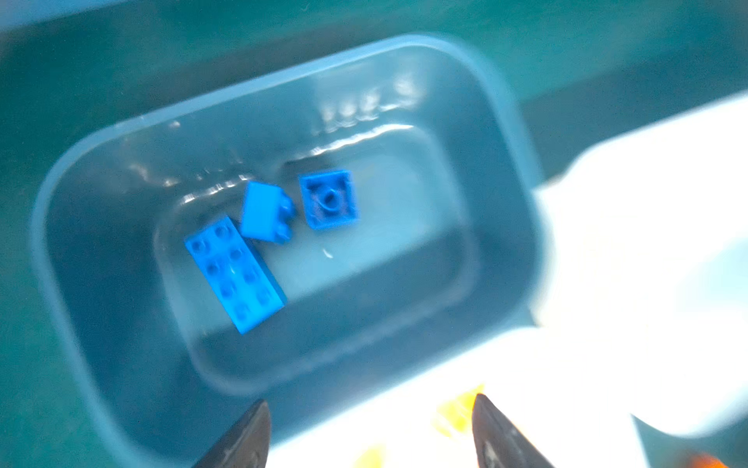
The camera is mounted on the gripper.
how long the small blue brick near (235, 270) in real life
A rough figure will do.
67 millimetres

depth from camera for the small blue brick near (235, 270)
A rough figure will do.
168 millimetres

